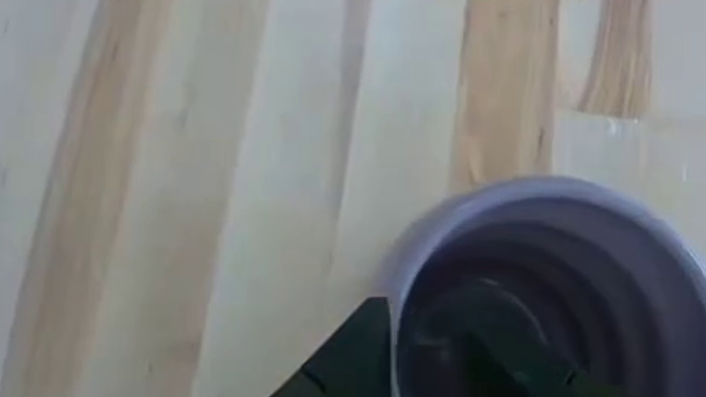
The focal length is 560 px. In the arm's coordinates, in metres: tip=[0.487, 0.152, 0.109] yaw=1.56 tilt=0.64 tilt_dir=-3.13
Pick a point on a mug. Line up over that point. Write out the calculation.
Mug: pixel (571, 323)
Spot straight below the gripper: (412, 354)
Offset right in the image ≈ 0.046 m
Offset up in the image ≈ 0.006 m
Image right, in the arm's axes = (cos(yaw), sin(yaw)) = (cos(1.56), sin(1.56)) = (0.011, 1.000)
Image up, in the arm's axes = (-sin(yaw), cos(yaw)) = (-1.000, 0.011)
Move = offset right · image right + offset up · image up = 0.046 · (0.011, 1.000) + 0.006 · (-1.000, 0.011) = (-0.005, 0.046) m
Goal = tip + move = (0.487, 0.152) + (-0.005, 0.046) = (0.482, 0.198) m
Length of the move = √((-0.005)² + 0.046²) = 0.046 m
Lined up already (within 0.02 m)? 0.046 ≥ 0.02, so no
